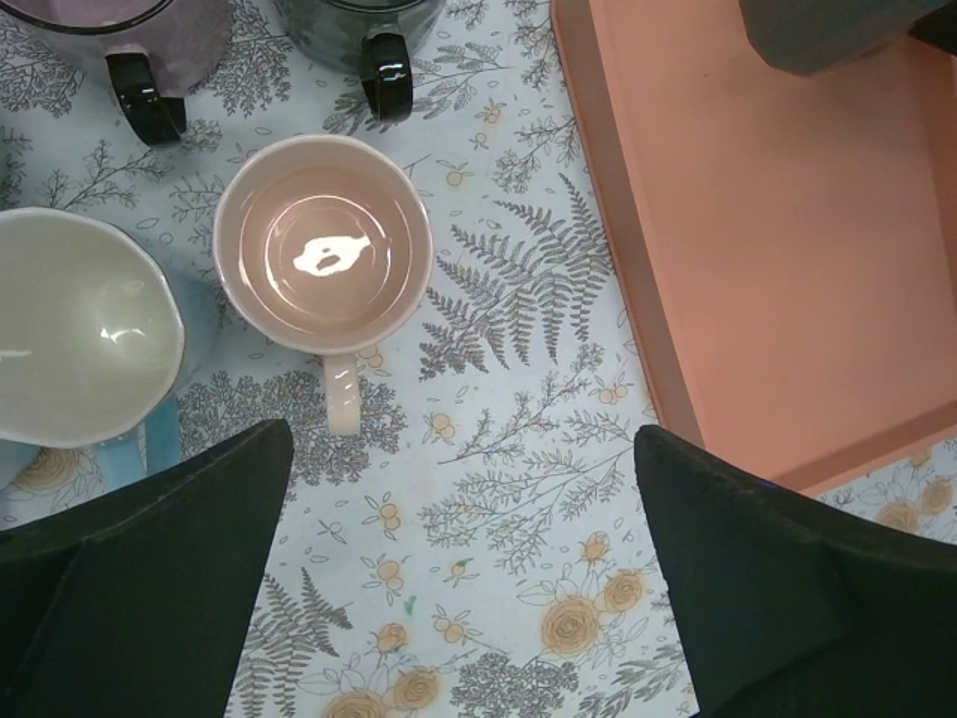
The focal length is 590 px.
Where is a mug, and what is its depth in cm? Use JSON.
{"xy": [320, 231], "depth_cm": 26.1}
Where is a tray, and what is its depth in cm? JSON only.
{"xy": [782, 235], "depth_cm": 36.2}
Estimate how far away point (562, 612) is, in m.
0.379
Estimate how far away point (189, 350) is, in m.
0.212
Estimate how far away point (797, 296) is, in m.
0.370
